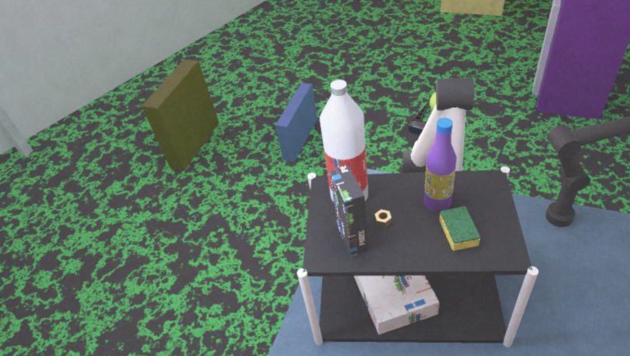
Seen from the camera, which is farther off, the nut located at column 384, row 215 or the box located at column 349, row 210? Reply in plain English.
That would be the nut.
How far from the camera would you say the bottle located at column 344, row 135 is? Reply in plain English.
Its depth is about 98 cm.
For the sponge located at column 459, row 228 and pixel column 504, row 154, whose distance to the camera is larger? Reply in plain English.
Pixel column 504, row 154, by depth.
For this image, determine the depth of pixel column 397, row 330. Reply in plain English.
Pixel column 397, row 330 sits about 124 cm away.
